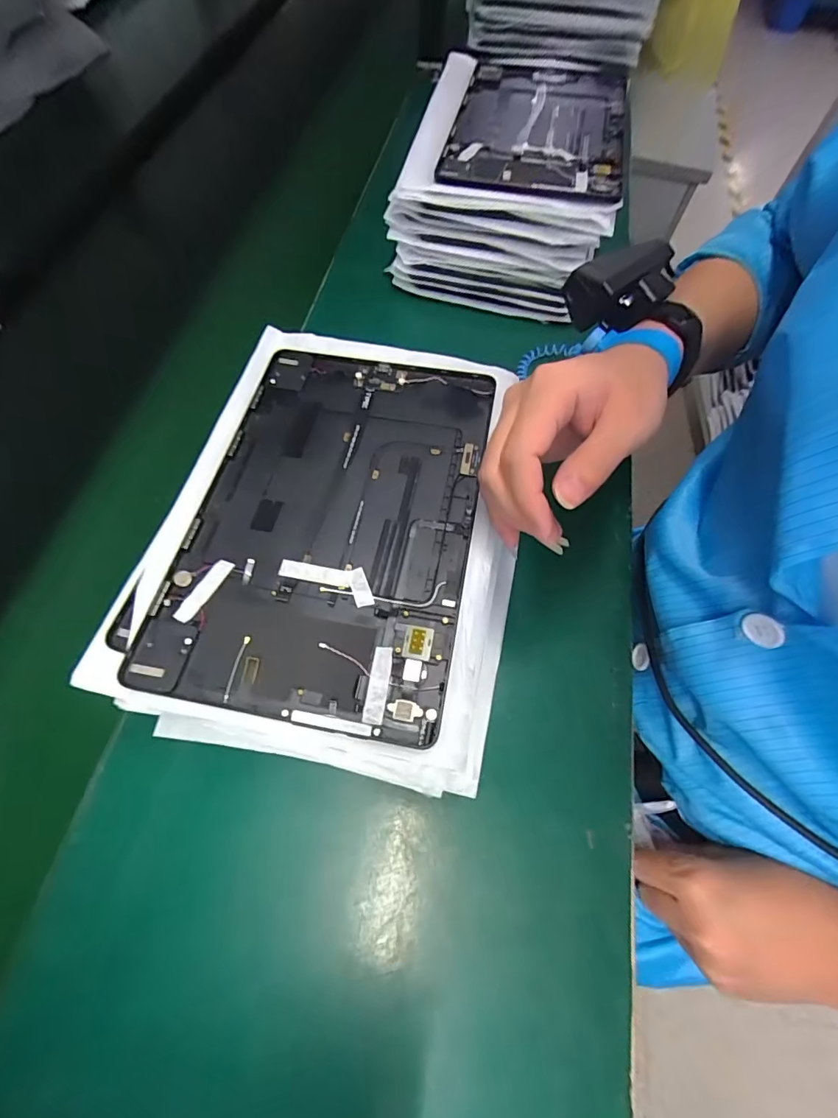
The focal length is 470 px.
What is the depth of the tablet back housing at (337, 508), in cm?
29.3
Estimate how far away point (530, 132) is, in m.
0.48
